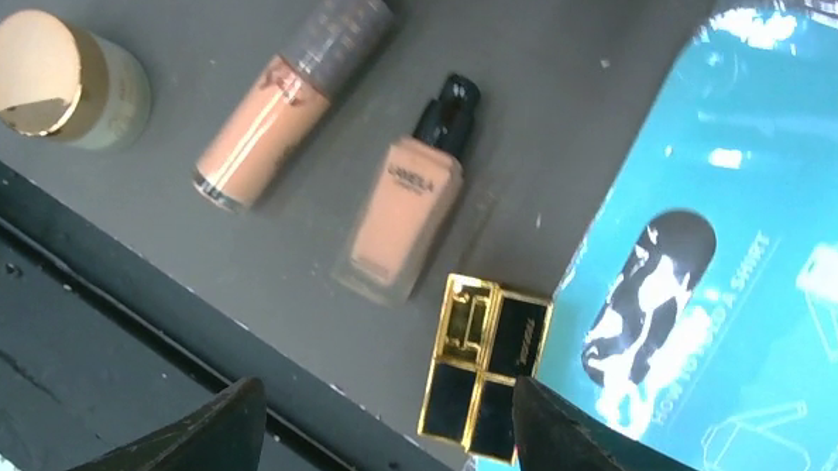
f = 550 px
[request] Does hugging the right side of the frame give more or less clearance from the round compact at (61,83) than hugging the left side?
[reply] more
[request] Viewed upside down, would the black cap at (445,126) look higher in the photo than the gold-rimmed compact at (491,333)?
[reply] no
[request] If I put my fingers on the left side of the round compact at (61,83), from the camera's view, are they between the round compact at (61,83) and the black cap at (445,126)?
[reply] no
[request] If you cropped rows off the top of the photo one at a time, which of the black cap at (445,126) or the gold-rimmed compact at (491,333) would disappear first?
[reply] the black cap
